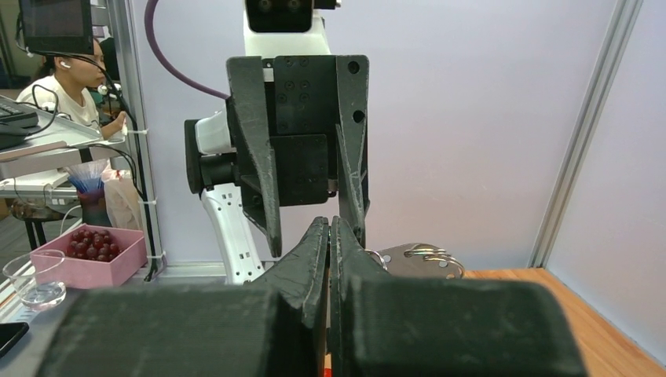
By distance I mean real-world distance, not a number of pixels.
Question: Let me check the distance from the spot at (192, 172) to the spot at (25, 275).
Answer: 46.1cm

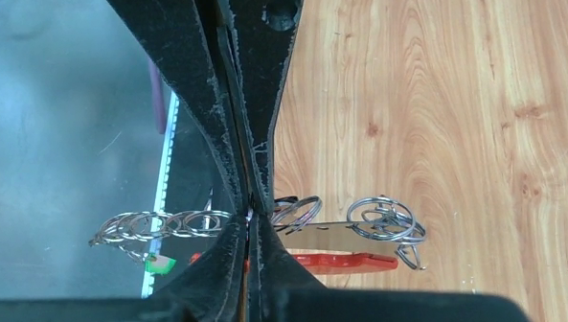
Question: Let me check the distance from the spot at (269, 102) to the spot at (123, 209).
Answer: 41.2cm

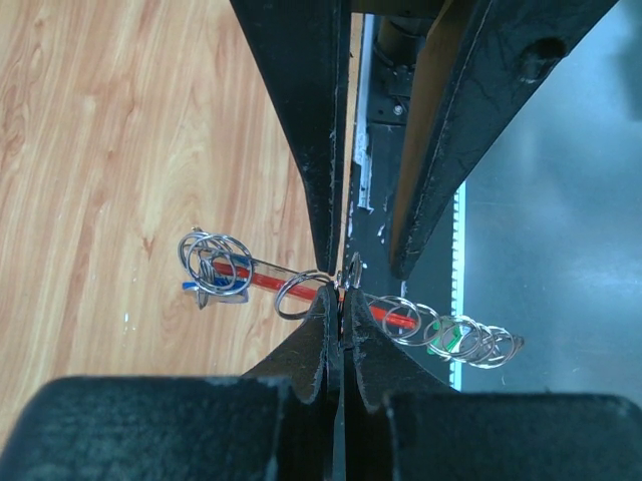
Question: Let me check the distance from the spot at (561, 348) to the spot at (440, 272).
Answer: 15.4cm

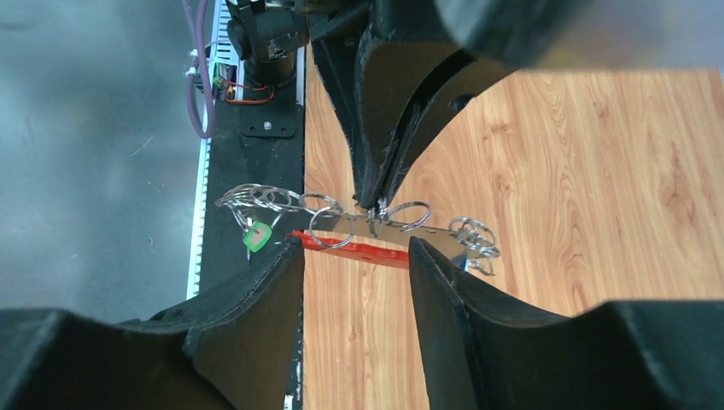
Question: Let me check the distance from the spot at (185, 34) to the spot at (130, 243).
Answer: 29.6cm

